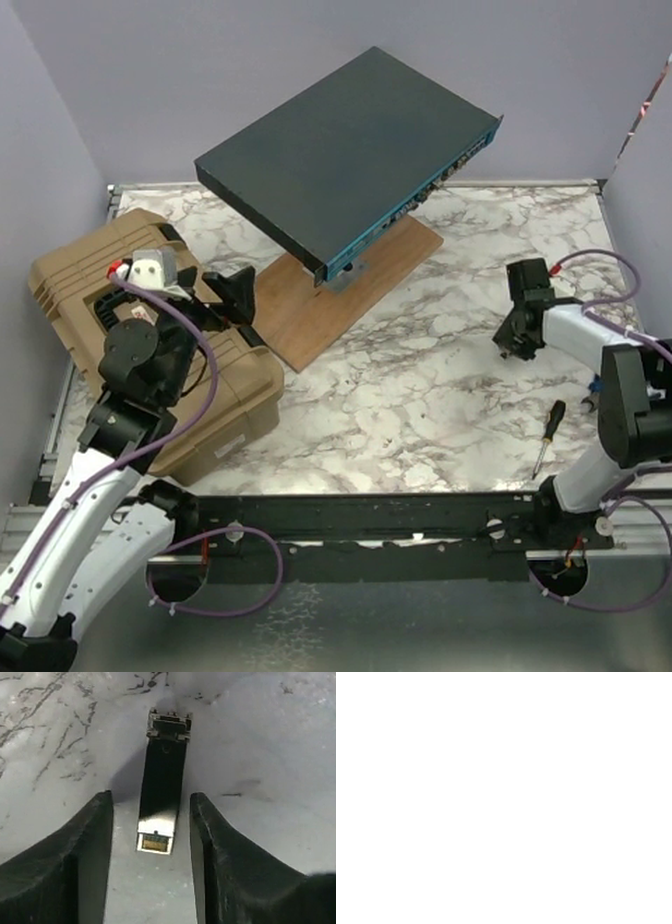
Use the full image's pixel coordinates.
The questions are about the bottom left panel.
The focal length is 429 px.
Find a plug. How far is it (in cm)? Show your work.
Pixel: (162, 769)
Endpoints: (142, 780), (181, 784)
Span in pixels = sqrt((181 - 142)**2 + (784 - 780)**2) = 39 px
Real span ~ 1.3 cm
Distance = focal length * real span / span in pixels = 429 * 1.3 / 39 = 14.3 cm
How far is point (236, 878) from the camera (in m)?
0.08
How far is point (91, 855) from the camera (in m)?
0.12
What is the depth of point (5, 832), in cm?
16.5
